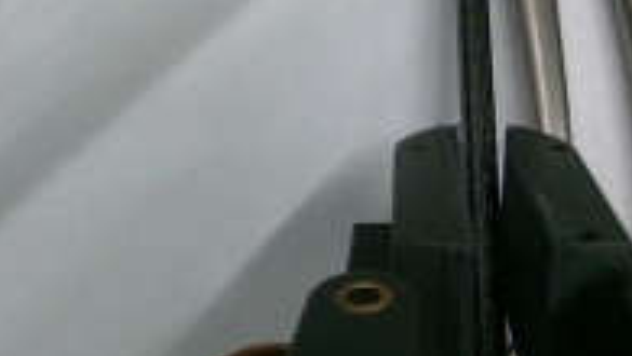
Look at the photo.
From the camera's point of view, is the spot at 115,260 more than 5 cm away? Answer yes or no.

yes

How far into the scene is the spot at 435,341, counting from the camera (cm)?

approx. 7.6 cm

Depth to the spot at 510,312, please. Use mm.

approx. 85 mm

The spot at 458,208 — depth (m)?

approx. 0.081 m

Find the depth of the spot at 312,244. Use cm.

approx. 11.7 cm

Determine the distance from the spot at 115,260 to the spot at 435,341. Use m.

approx. 0.060 m

